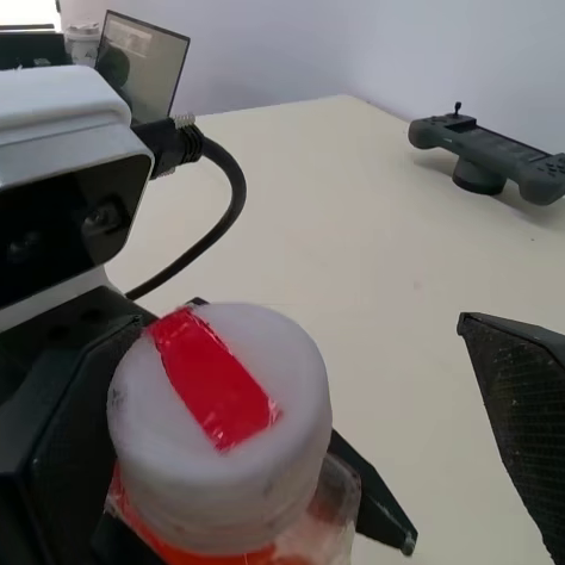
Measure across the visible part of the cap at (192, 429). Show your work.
Actual span ≈ 3.9 cm
Opposite edges: (109, 429), (330, 429)
Span in pixels = 330 − 109 = 221 px
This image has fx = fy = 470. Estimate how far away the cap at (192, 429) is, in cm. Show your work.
Depth = focal length × actual span / span in pixels = 470 × 3.9 / 221 = 8.3 cm
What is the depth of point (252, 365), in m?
0.087
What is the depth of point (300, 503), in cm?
8.7
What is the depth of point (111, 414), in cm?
8.2
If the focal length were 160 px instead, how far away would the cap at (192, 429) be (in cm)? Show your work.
Depth = focal length × actual span / span in pixels = 160 × 3.9 / 221 = 2.8 cm
